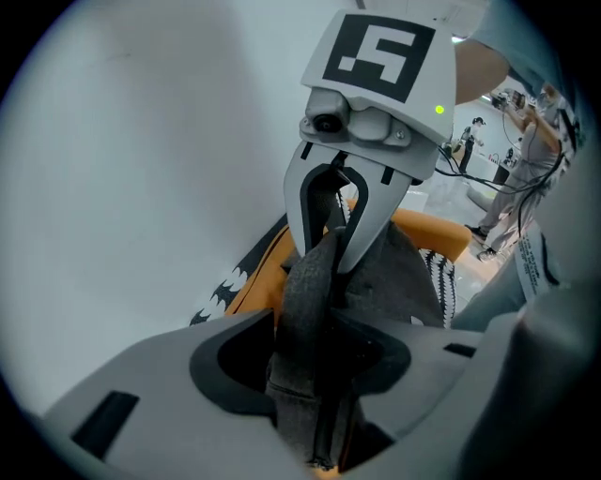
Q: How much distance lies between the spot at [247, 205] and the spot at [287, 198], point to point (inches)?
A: 6.4 inches
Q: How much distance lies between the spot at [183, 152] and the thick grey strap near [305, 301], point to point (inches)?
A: 8.7 inches
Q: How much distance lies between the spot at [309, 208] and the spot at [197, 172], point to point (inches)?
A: 6.6 inches
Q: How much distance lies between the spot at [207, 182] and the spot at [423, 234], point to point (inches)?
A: 27.4 inches
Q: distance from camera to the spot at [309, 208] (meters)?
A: 0.125 meters
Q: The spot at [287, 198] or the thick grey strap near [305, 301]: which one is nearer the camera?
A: The thick grey strap near [305, 301]
